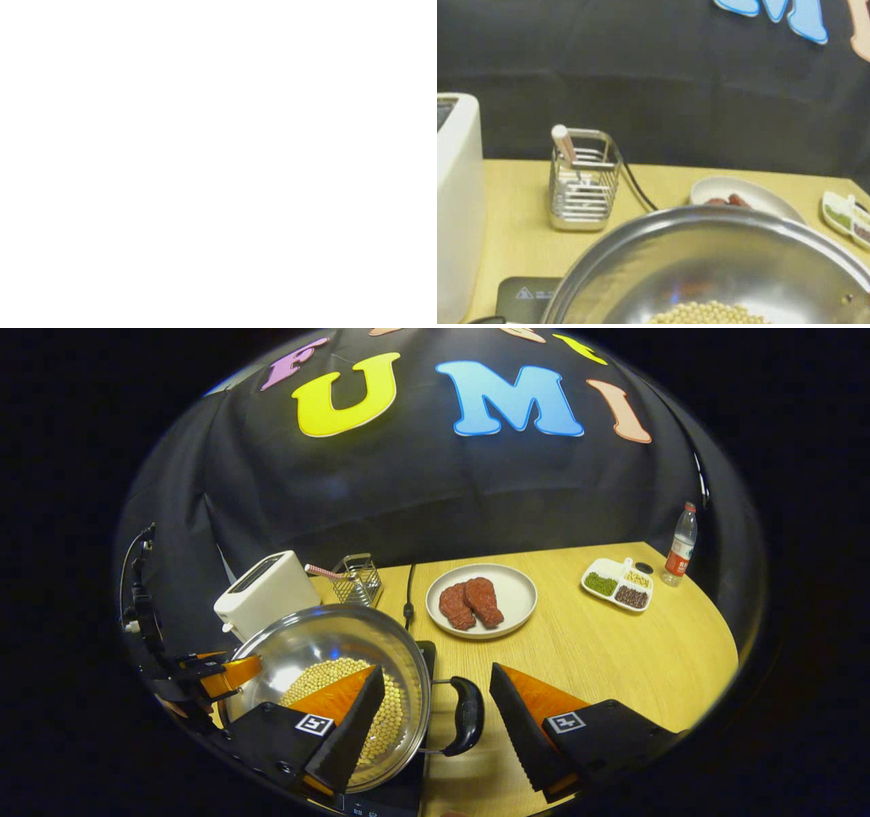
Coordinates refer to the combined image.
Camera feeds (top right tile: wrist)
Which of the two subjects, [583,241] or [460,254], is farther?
[583,241]

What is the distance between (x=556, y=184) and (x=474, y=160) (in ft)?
0.407

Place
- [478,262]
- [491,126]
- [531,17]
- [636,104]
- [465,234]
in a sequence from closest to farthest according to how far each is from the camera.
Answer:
1. [465,234]
2. [478,262]
3. [531,17]
4. [491,126]
5. [636,104]

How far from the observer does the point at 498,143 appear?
525 millimetres

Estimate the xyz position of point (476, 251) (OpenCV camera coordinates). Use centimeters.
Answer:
(-16.6, 9.9, 26.4)

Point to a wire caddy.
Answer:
(583, 182)

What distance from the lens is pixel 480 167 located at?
304 millimetres

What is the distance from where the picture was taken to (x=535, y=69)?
19.33 inches

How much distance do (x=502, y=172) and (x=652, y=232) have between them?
14.05 inches

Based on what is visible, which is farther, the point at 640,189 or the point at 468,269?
the point at 640,189

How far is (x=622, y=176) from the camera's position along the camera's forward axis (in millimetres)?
560

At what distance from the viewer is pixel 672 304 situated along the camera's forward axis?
23.9 cm

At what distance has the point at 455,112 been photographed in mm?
245

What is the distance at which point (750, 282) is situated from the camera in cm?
26.5

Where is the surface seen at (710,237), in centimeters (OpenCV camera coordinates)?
(4.9, 6.4, 25.1)

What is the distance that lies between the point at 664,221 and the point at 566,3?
428mm

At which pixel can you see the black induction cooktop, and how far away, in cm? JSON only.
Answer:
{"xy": [526, 296], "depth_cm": 22.1}

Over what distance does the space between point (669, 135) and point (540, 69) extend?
11.46 inches

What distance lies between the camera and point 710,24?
583 mm
